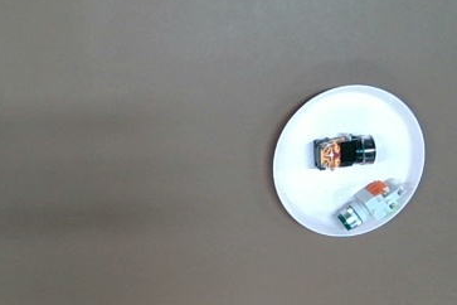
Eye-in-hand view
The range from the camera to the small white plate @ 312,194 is 23.9 inches.
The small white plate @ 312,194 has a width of 7.2 inches.
